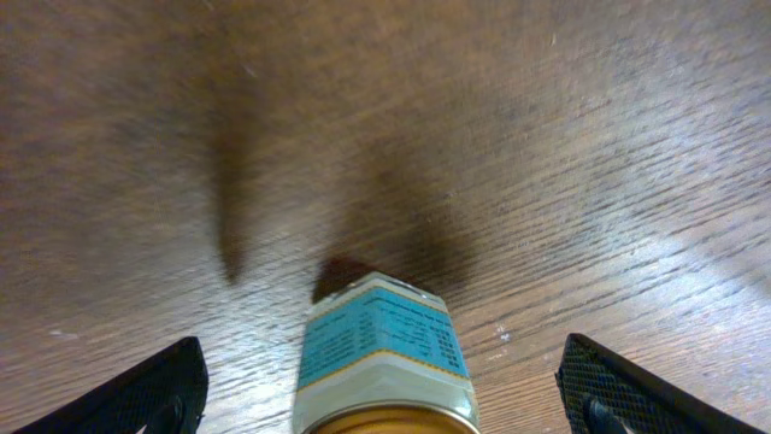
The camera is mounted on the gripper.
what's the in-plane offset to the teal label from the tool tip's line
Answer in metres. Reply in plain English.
Before approaching the teal label, the arm must first move 0.000 m left and 0.014 m up.
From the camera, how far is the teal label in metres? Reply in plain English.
Seen from the camera, the teal label lies at a depth of 0.086 m.
